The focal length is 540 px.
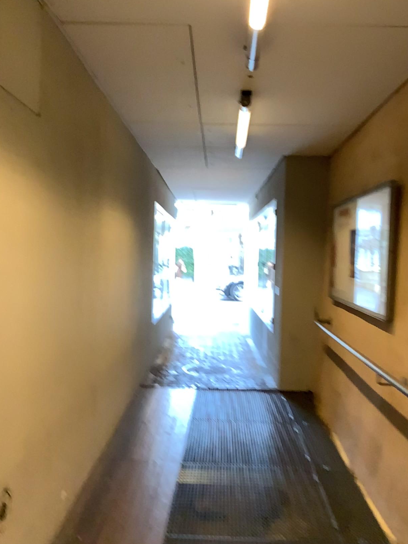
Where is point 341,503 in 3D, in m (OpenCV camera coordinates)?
(0.84, 1.41, 3.27)

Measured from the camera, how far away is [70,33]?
2673 mm

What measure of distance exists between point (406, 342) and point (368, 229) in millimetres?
1039

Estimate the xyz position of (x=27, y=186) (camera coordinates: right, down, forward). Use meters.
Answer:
(-0.75, -0.36, 2.29)

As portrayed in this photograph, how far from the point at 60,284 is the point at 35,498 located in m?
1.02

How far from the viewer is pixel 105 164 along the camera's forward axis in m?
3.87

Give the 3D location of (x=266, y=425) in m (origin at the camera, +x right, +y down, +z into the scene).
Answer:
(0.54, 1.34, 4.70)

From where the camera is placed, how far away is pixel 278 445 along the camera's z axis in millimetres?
4233

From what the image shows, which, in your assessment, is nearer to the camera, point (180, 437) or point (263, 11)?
point (263, 11)

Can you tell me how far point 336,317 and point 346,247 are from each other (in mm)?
676

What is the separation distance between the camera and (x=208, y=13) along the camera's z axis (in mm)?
2380

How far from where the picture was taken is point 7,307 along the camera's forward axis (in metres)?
2.07

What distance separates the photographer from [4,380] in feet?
6.76

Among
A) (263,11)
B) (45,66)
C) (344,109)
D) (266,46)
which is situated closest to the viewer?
(263,11)

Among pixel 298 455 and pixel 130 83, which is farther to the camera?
pixel 298 455

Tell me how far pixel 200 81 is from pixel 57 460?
2334 mm

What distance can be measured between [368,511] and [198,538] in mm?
1073

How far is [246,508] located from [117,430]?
1599mm

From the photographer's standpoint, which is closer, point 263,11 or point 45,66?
point 263,11

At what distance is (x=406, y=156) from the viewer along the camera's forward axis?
10.5ft

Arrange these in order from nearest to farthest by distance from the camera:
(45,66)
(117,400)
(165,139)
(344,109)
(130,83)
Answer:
(45,66) → (130,83) → (344,109) → (117,400) → (165,139)

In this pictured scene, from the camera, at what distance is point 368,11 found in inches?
90.6

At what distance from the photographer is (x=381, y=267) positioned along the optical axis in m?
3.51
